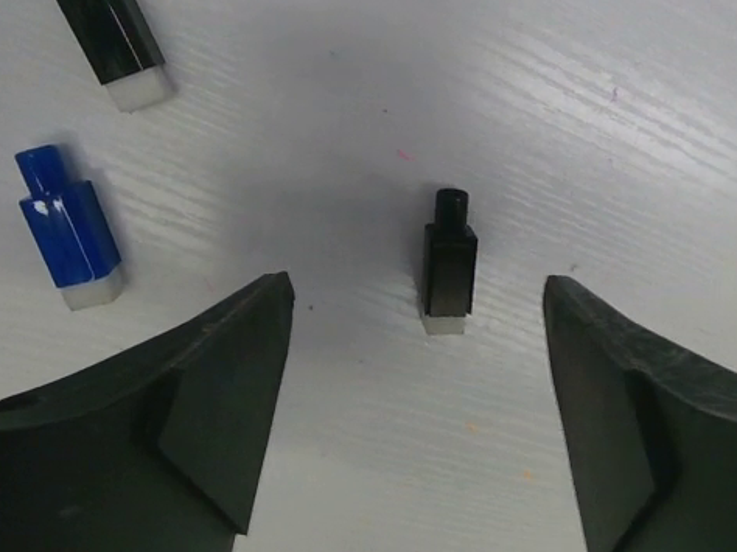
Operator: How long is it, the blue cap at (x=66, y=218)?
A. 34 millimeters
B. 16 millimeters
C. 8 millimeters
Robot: A
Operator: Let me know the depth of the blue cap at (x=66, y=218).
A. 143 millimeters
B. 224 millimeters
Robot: A
